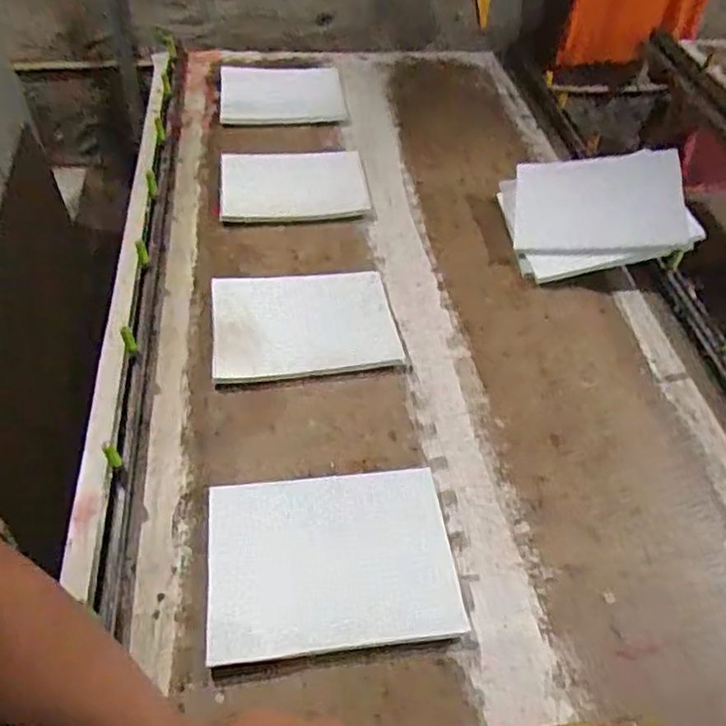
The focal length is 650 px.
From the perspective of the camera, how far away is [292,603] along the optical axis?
0.694m

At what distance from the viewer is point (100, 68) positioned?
1.861 metres

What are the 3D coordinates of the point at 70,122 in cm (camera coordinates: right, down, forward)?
(-87.5, -72.0, 194.4)

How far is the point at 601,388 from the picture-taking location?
91.2 cm

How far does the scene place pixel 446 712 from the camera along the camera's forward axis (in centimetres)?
64.1

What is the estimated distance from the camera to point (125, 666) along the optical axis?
48.7cm

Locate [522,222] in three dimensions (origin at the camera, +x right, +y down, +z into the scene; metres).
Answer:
(0.261, -0.230, 1.067)

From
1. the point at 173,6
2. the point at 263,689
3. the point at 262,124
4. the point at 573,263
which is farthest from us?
the point at 173,6

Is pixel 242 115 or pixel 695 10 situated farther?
pixel 695 10

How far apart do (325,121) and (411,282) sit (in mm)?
442

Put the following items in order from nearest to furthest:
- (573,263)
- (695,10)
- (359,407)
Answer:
1. (359,407)
2. (573,263)
3. (695,10)

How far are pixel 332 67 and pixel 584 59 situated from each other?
1.069 m

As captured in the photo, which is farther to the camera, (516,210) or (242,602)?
(516,210)

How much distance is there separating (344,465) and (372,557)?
125 millimetres

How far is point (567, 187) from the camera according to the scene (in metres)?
1.080

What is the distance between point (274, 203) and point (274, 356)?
475 millimetres

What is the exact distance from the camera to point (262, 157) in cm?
118.9

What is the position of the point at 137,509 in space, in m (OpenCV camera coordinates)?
(-0.261, 0.170, 0.751)

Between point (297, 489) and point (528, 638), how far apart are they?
0.306 metres

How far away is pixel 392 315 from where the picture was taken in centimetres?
97.1

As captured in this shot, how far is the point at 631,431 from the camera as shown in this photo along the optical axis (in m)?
0.867

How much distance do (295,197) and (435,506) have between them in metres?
0.721

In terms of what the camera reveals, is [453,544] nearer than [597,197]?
Yes
